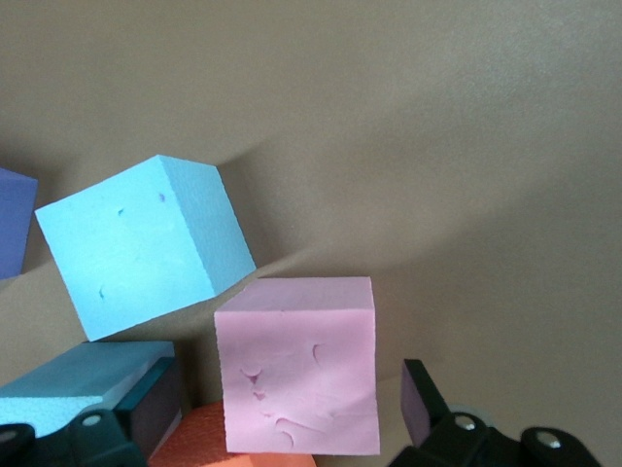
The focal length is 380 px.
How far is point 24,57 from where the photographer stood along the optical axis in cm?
20.7

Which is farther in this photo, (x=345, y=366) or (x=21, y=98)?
(x=21, y=98)

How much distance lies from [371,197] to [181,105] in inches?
4.42

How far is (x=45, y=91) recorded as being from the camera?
0.683 ft

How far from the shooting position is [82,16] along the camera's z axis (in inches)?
7.90

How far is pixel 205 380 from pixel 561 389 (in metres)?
0.194

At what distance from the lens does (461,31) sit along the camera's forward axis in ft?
0.591

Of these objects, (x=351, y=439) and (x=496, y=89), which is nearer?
(x=351, y=439)

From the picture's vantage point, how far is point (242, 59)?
0.194 m

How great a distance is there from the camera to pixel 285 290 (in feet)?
0.584

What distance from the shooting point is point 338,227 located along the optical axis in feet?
0.650

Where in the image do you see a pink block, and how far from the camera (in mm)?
(296,365), 147 mm

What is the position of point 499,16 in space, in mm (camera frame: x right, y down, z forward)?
(88, -105, 177)

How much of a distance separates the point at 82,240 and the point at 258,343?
0.083 m

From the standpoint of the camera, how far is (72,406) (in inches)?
6.38

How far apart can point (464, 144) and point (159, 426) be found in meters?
0.180

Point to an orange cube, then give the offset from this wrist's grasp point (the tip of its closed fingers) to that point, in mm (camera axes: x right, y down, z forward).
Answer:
(219, 441), offset (-34, 33, 10)

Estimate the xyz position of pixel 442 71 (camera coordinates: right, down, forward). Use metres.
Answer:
(0.063, -0.081, 0.183)

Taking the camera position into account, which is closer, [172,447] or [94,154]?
[172,447]
